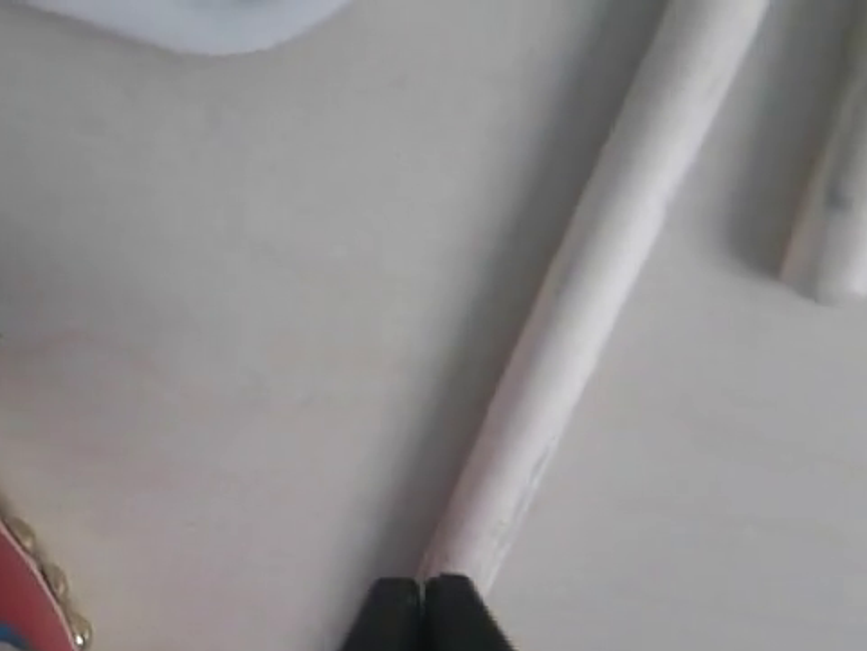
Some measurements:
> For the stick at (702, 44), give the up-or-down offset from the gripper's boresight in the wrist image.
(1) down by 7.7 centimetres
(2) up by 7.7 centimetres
(2) up by 7.7 centimetres
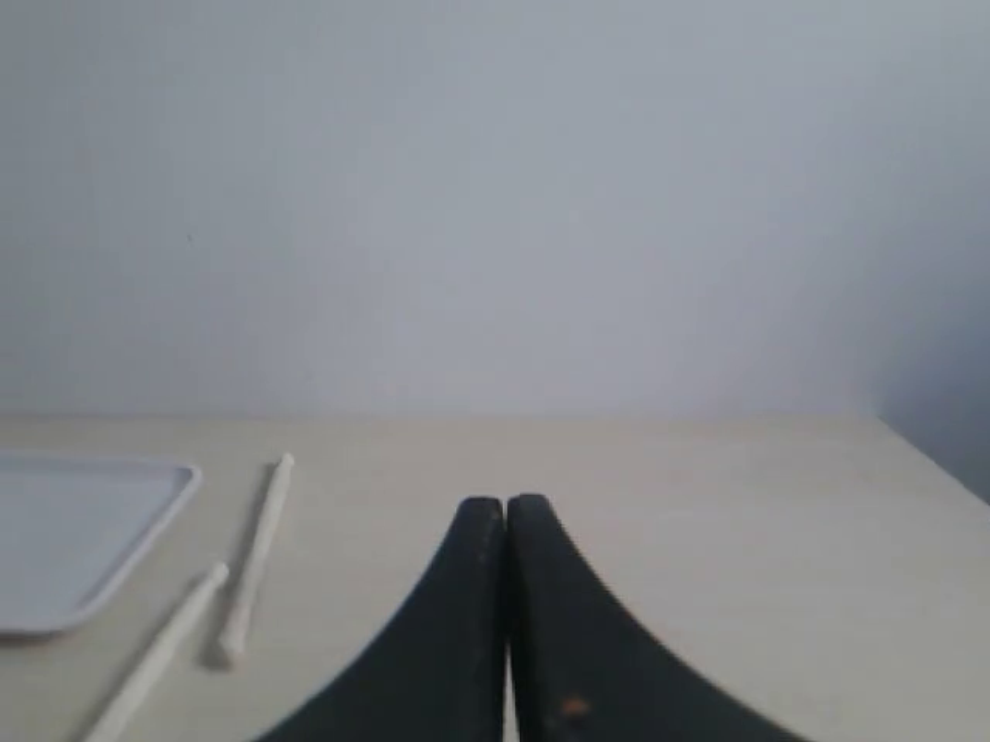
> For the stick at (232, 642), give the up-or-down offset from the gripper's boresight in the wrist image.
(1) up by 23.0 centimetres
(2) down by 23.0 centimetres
(2) down by 23.0 centimetres
